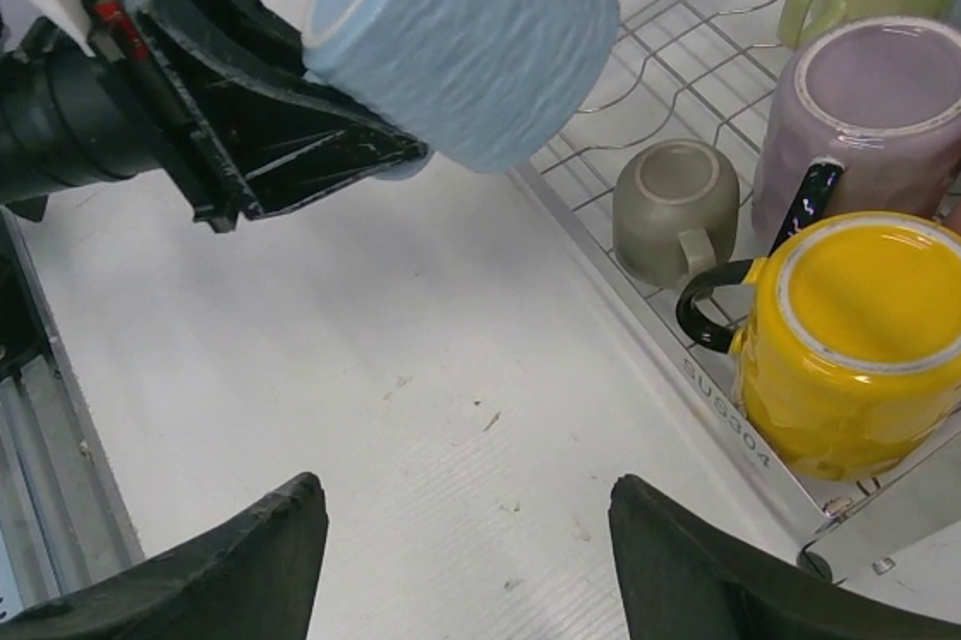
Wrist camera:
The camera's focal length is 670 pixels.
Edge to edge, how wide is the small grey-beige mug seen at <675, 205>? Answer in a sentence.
A grasp on the small grey-beige mug seen at <675, 205> requires a jaw opening of about 6.0 cm.
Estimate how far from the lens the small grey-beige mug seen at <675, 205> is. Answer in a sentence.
The distance from the camera to the small grey-beige mug seen at <675, 205> is 31.8 cm.
